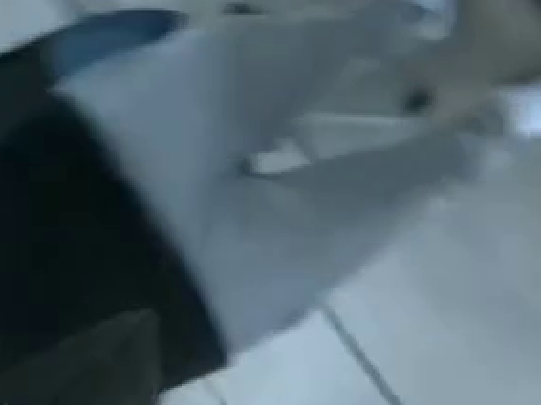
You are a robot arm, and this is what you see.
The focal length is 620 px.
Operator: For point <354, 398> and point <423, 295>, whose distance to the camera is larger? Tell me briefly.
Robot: As for point <354, 398> and point <423, 295>, the farther away is point <354, 398>.
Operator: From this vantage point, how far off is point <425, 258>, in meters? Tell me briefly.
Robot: The range from the camera to point <425, 258> is 1.74 m.
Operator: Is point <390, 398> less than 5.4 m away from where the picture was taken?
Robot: Yes
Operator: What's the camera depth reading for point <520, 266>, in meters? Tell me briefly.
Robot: The estimated depth of point <520, 266> from the camera is 1.47 m.
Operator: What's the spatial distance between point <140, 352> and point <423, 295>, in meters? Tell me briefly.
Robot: The distance separating point <140, 352> and point <423, 295> is roughly 1.80 m.
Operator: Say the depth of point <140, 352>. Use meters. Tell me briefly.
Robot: In camera coordinates, point <140, 352> has a depth of 0.10 m.
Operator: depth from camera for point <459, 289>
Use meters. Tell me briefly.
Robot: Along the camera's viewing axis, point <459, 289> is 1.68 m out.
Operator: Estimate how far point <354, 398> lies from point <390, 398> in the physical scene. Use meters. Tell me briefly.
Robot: The straight-line distance between point <390, 398> and point <354, 398> is 0.14 m.
